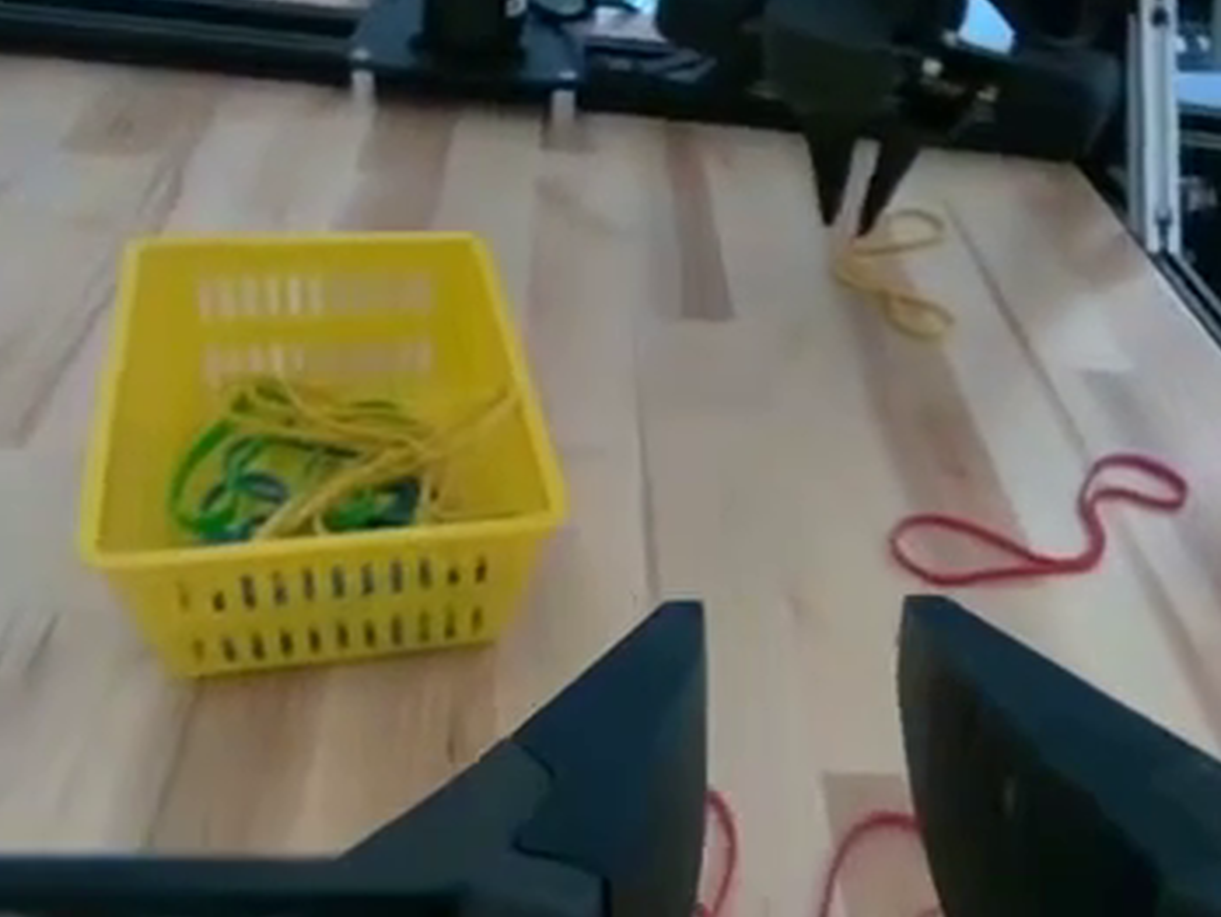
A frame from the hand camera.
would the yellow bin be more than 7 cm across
yes
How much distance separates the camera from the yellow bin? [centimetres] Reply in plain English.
The distance from the camera to the yellow bin comes out to 38.9 cm.
